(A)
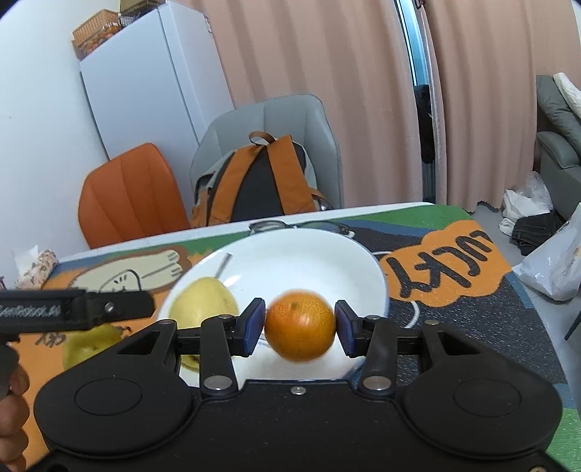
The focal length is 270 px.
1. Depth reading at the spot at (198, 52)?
896 mm
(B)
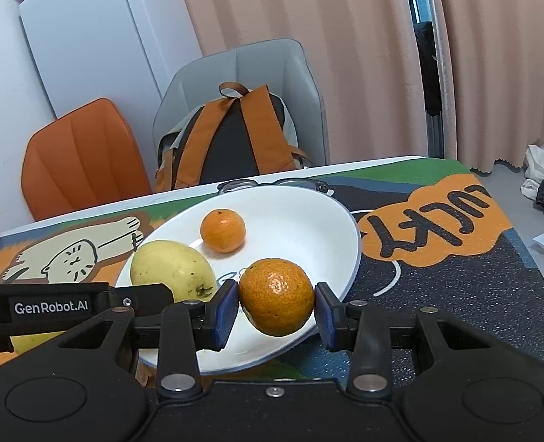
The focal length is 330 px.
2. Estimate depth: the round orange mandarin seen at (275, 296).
125 mm
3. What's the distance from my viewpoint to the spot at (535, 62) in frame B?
1068 mm
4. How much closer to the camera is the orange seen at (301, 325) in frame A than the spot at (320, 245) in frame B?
154 mm
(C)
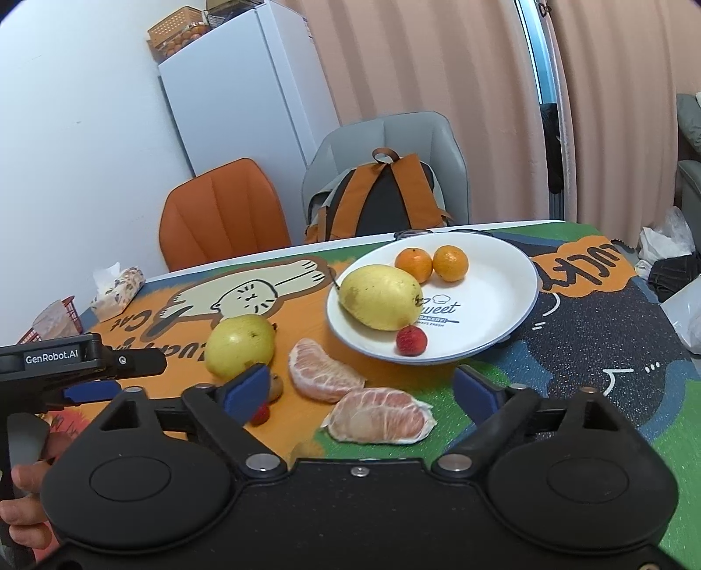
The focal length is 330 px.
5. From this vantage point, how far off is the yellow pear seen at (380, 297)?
279 mm
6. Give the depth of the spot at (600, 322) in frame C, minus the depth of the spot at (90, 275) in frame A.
-176 mm
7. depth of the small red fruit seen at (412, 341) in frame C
268 mm
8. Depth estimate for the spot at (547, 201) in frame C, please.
1395 mm
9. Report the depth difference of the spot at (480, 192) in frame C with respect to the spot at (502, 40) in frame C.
428 mm
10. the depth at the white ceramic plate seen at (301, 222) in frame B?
293 mm
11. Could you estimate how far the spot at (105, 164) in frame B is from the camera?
1005 mm
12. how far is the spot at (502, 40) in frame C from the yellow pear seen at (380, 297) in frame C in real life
1452 mm
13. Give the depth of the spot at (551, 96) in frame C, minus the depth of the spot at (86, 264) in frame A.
728 mm
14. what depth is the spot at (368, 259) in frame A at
229 mm
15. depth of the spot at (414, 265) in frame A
265 mm
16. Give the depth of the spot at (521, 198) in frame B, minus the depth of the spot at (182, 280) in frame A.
980 mm
